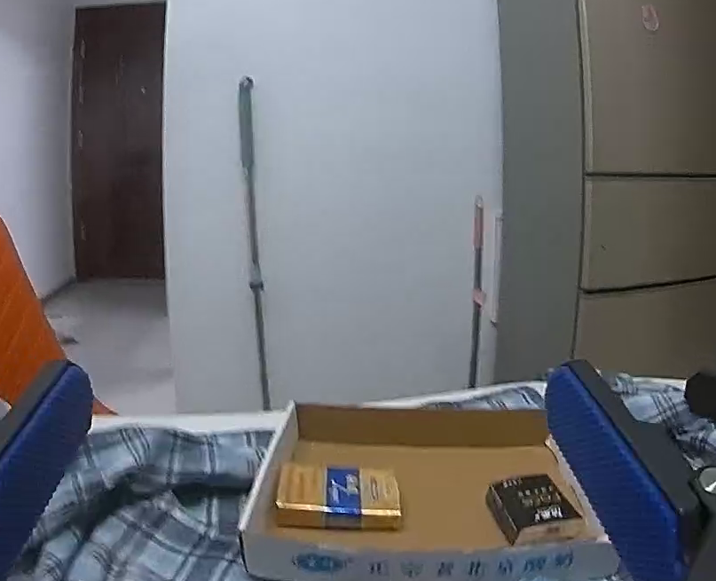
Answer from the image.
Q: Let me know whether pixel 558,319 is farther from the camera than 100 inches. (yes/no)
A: No
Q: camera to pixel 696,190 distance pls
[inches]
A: 43.5 inches
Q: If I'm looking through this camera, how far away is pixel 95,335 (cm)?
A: 284.0 centimetres
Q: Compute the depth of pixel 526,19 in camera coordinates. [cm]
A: 123.4 centimetres
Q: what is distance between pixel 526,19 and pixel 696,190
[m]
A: 0.612 metres
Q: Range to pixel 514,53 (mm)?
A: 1344 millimetres
